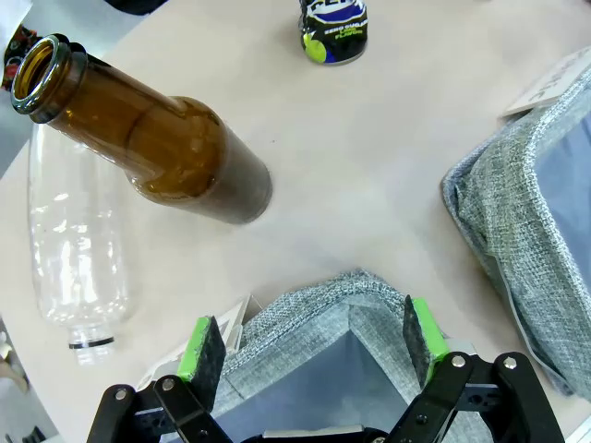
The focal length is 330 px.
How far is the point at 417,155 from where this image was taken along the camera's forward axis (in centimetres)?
23.9

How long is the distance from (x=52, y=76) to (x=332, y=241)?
20.4 centimetres

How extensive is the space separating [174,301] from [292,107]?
18.5 cm

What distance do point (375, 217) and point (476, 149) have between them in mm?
98

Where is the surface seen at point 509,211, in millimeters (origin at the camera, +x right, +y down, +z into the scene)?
(108, -8, 146)

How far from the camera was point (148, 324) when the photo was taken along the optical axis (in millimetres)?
261

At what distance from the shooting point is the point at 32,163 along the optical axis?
30.2 centimetres

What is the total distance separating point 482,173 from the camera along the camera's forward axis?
184mm

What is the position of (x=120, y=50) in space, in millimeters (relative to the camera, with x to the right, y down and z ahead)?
(-193, -194, 298)

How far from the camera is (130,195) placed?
0.900ft

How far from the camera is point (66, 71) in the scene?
82mm

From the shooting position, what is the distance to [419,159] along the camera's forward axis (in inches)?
9.38

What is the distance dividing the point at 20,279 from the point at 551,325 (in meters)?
0.490

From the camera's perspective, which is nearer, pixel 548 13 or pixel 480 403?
pixel 480 403

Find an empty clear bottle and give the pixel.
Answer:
(75, 240)

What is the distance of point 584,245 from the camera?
0.654 feet

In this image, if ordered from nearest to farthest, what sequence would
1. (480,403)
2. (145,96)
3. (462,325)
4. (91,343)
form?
(480,403), (145,96), (462,325), (91,343)

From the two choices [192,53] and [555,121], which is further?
[192,53]
